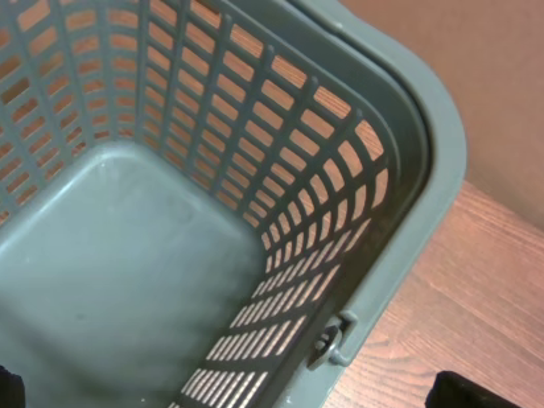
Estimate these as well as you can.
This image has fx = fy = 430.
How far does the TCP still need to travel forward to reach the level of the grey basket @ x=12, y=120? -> 10.9 in
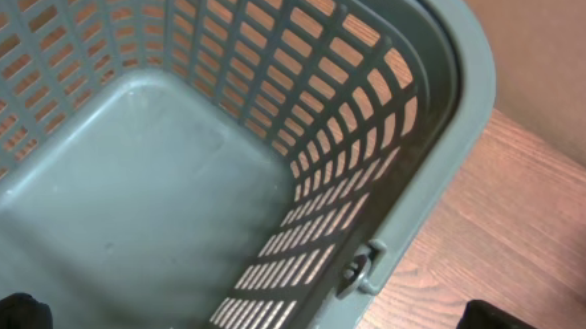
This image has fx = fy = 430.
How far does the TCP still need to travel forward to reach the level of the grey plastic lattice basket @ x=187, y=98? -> 15.5 in
